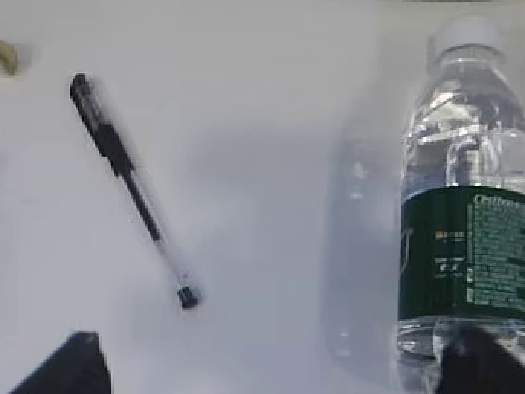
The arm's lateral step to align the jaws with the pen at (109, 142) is 0.08 meters left.
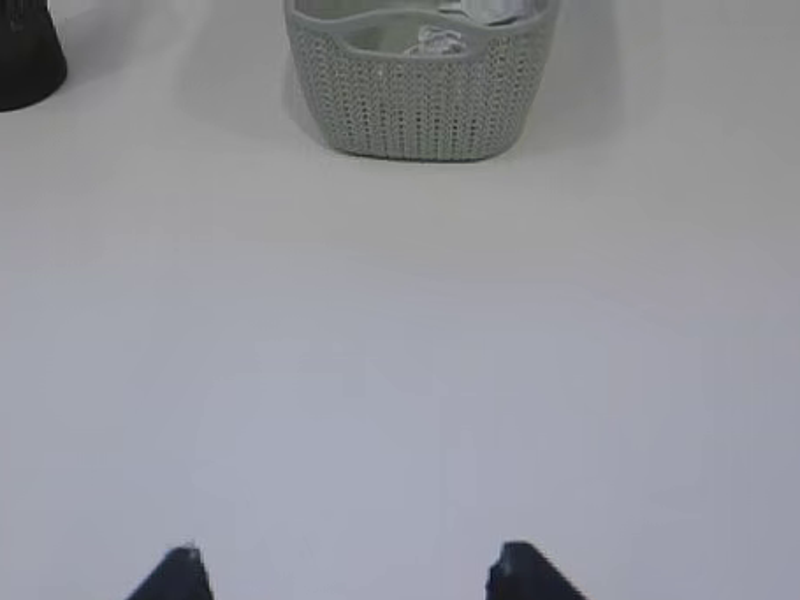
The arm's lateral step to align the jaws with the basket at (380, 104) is 0.03 meters right.
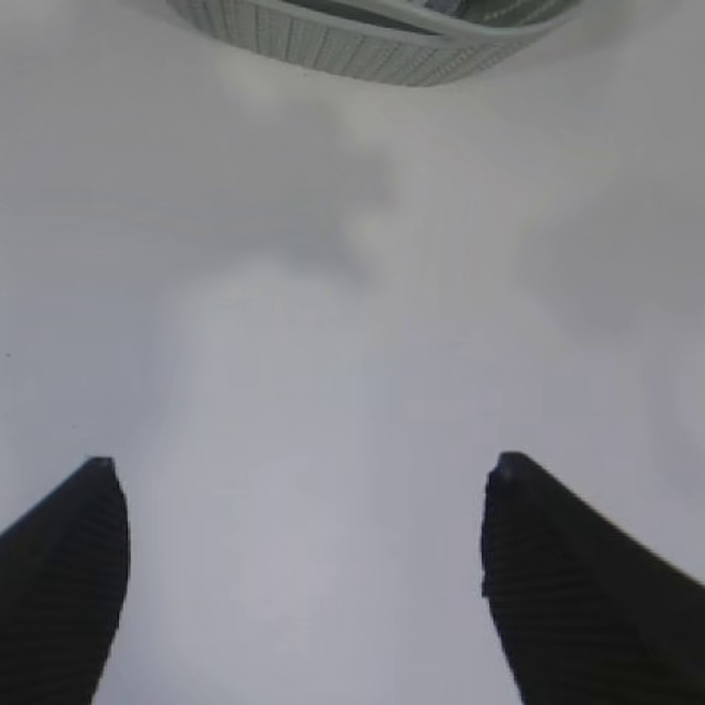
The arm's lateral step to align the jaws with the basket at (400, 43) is 0.03 meters right.
